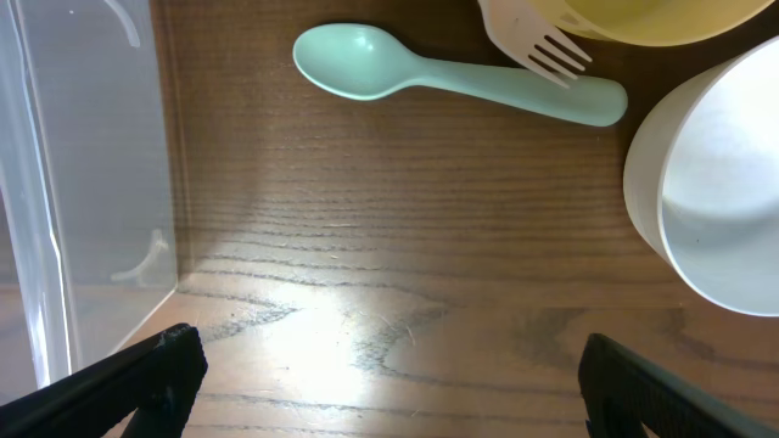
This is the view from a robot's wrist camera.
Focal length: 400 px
1. If the white bowl @ [701, 166] is the target, which direction of camera turn would correct the aim, right or left?
right
2. Dragging the white bowl @ [701, 166] to the right in the image: away from the centre or toward the centre?
away from the centre
